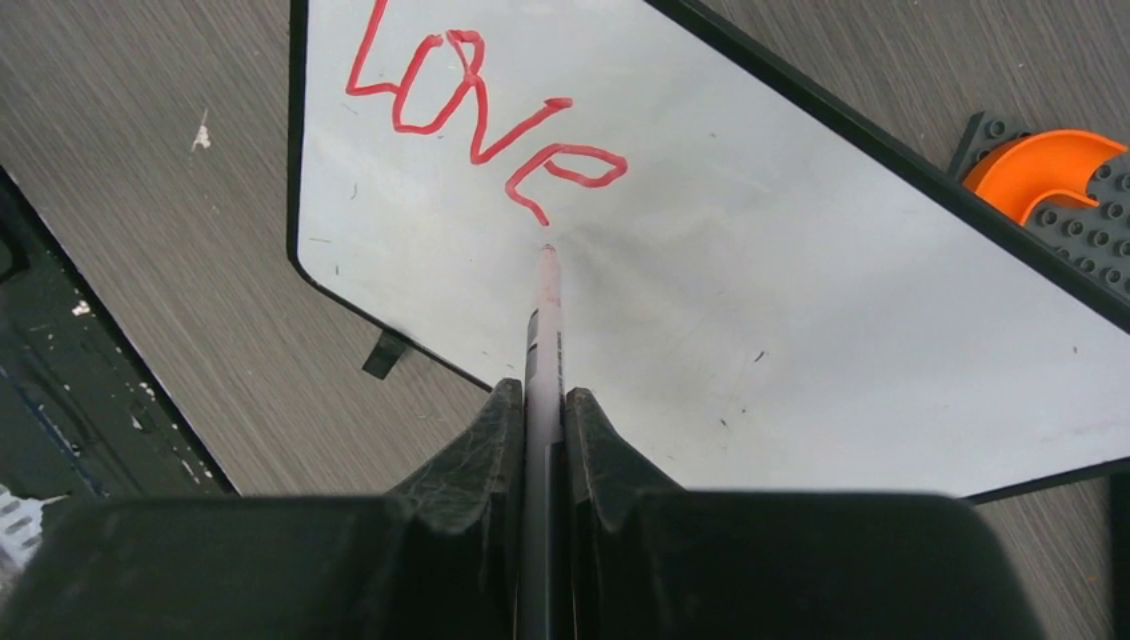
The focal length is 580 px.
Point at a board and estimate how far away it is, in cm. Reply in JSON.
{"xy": [833, 339], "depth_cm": 19.1}
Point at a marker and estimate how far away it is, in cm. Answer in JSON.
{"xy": [543, 574], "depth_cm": 8.9}
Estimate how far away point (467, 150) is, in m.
0.189
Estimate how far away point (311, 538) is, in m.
0.032
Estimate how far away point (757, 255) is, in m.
0.177
